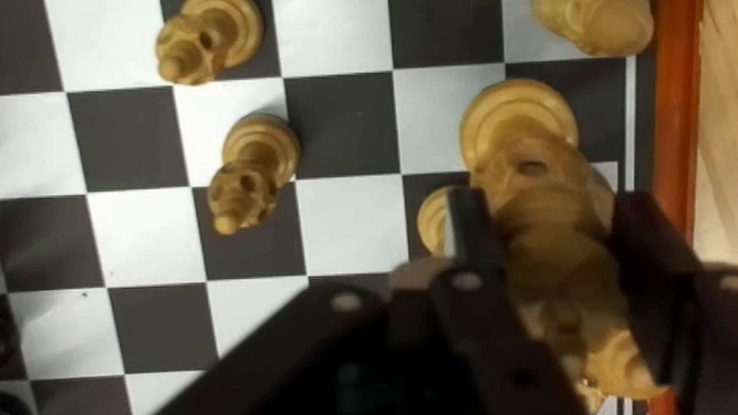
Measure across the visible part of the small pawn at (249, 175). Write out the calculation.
Physical size: about 1.9 cm
Opposite edges: (222, 166), (281, 186)
Size in the image = sqrt((281 - 222)^2 + (186 - 166)^2) = 62 px
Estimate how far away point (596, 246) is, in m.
0.161
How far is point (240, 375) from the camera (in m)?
0.102
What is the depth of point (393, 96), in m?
0.290
